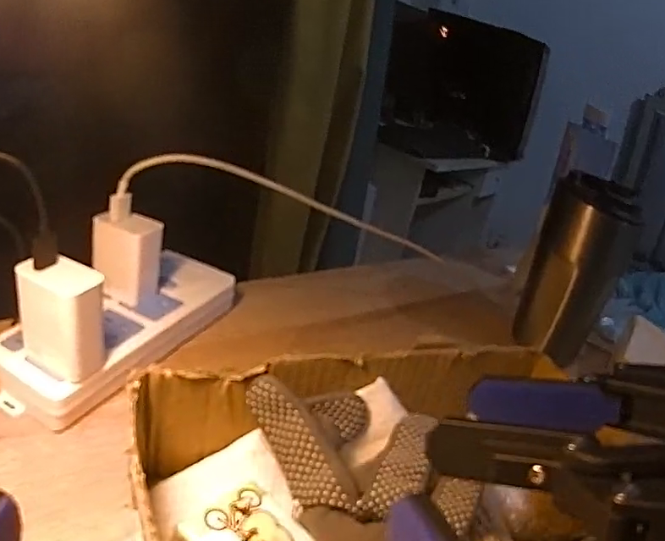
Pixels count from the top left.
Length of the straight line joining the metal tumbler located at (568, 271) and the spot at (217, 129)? roughly 71.4 cm
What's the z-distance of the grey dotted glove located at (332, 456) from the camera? roughly 21.4 cm
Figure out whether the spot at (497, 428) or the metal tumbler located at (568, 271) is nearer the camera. the spot at (497, 428)
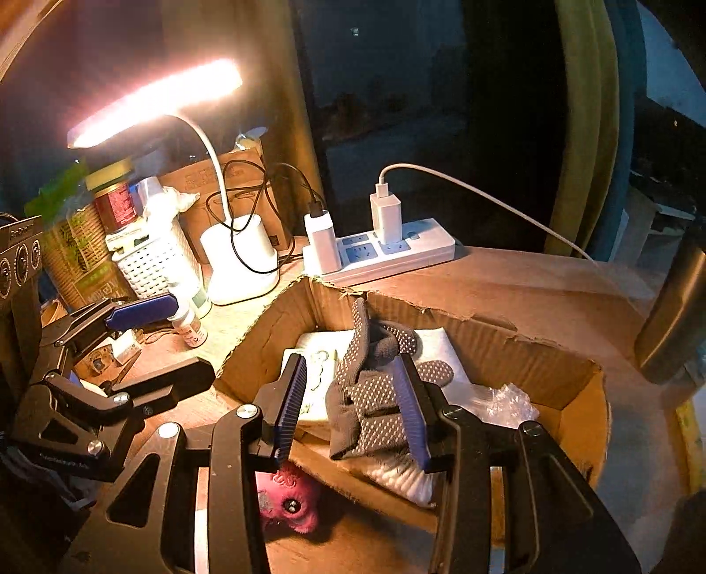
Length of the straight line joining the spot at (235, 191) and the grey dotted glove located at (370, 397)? roughly 31.5 cm
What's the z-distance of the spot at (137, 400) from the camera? roughly 8.2 cm
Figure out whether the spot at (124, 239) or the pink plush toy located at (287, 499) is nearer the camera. the pink plush toy located at (287, 499)
